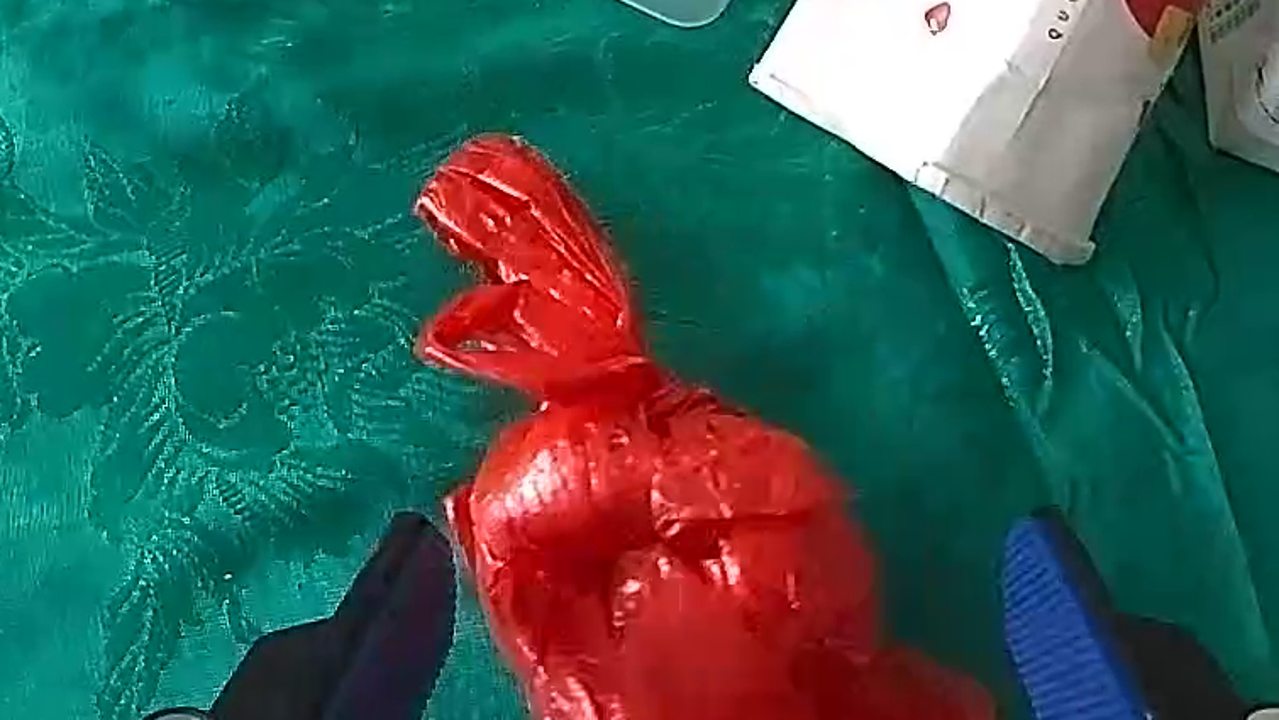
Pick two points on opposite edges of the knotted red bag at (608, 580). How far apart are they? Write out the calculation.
Actual size ~ 4.6 cm
Opposite edges: (502, 655), (805, 444)
Size in the image = sqrt((805 - 502)**2 + (655 - 444)**2) = 369 px
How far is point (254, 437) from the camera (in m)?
0.147
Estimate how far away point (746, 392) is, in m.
0.162
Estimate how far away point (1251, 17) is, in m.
0.191
